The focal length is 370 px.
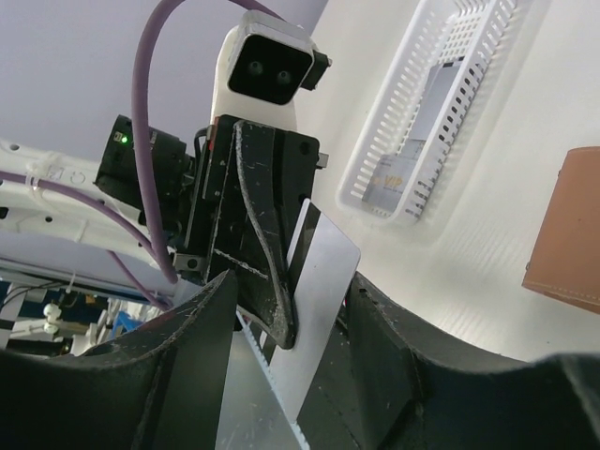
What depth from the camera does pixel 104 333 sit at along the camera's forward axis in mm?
1265

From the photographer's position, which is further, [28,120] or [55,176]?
[28,120]

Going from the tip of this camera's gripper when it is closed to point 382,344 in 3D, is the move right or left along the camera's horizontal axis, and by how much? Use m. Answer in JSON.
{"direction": "right", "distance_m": 0.024}

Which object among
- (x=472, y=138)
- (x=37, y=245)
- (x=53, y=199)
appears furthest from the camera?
(x=37, y=245)

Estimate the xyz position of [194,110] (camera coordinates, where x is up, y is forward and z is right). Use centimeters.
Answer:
(24.2, 75.2, -21.7)

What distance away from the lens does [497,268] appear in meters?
0.295

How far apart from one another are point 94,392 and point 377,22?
0.614 meters

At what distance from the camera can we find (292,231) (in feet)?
0.631

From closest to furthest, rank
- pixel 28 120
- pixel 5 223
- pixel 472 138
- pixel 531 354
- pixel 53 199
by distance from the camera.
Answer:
pixel 531 354
pixel 53 199
pixel 472 138
pixel 5 223
pixel 28 120

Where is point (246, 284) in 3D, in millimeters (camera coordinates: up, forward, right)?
(-30, 198, -29)

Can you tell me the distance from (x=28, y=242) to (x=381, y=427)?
31.93 inches

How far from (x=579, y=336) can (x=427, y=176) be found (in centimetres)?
17.9

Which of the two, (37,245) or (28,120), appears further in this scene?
(37,245)

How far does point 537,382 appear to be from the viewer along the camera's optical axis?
0.124 feet

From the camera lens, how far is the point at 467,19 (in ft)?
1.307

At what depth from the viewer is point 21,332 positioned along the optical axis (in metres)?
1.184

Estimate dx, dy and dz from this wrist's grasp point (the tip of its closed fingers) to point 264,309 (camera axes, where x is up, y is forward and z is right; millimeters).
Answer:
(-19, 28, -13)

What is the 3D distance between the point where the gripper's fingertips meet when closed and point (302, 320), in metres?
0.021

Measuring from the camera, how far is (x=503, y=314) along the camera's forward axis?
280 millimetres

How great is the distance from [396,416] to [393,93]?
0.400 m

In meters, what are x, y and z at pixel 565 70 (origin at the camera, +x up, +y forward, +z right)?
(0.129, 0.298, 0.218)

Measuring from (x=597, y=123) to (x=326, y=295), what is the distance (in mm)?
265

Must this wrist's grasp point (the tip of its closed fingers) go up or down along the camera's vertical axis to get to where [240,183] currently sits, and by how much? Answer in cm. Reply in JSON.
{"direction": "up", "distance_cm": 4.4}

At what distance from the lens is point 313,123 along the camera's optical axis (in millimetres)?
607

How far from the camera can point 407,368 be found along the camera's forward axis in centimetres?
6.9

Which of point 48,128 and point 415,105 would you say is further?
point 48,128

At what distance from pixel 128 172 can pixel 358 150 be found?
251mm
